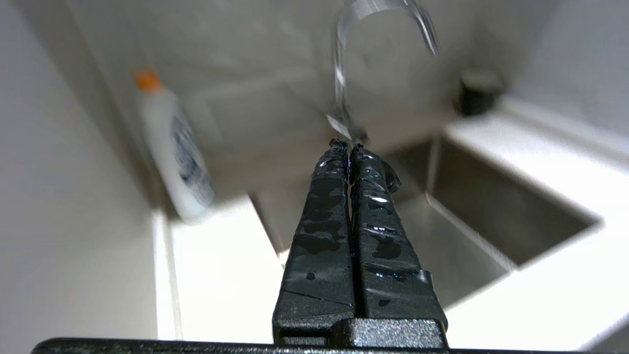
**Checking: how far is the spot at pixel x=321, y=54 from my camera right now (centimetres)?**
70.1 cm.

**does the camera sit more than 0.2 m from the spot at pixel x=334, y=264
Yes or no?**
No.

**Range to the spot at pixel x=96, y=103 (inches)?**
19.2 in.

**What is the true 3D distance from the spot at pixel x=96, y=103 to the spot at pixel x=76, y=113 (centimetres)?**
9.1 cm.

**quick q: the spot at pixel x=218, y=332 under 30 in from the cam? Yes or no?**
Yes.

